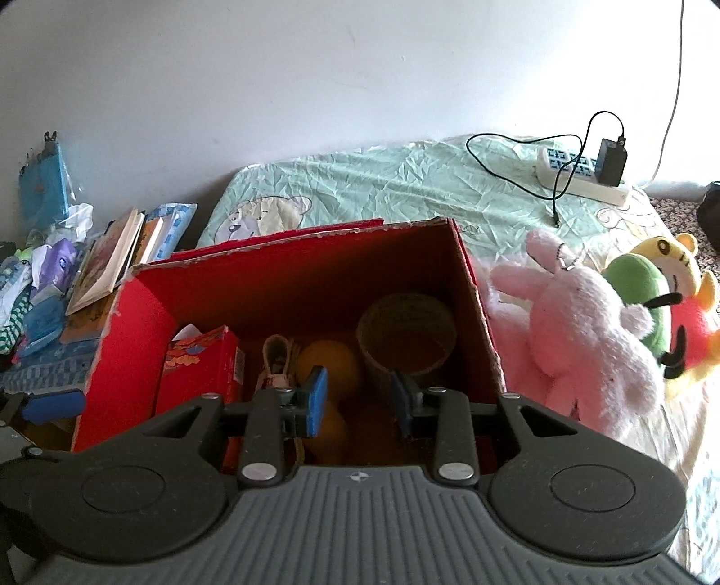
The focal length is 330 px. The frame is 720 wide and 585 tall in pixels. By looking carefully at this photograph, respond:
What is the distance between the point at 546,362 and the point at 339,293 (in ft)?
0.588

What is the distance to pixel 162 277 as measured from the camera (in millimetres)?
267

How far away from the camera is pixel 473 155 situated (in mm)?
512

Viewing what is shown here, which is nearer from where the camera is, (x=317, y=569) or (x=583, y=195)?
(x=317, y=569)

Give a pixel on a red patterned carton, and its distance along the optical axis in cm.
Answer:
(203, 369), 27.3 cm

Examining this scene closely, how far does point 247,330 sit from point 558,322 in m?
0.288

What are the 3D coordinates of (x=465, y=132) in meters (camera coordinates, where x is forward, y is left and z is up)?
(0.550, -0.193, 0.293)

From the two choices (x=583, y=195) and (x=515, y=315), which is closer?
(x=515, y=315)

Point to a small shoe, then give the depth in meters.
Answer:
(277, 360), 0.283 meters

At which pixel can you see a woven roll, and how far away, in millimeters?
(407, 338), 310 millimeters

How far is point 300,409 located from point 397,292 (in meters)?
0.207

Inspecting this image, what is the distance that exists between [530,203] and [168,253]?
58.8cm

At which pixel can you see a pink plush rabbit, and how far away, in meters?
[581,315], 0.177 meters

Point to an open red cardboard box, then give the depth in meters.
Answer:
(135, 324), 0.256 meters

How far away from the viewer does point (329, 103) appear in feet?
1.691

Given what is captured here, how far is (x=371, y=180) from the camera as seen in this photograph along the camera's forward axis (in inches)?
19.84

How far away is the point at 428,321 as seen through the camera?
293 mm

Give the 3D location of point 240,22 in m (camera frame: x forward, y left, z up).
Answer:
(0.385, 0.194, 0.434)

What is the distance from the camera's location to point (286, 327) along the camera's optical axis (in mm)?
335

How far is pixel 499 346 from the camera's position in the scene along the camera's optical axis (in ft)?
0.764

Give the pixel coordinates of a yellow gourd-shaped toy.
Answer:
(329,360)

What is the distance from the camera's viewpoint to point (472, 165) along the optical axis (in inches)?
19.68

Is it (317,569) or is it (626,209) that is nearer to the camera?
(317,569)
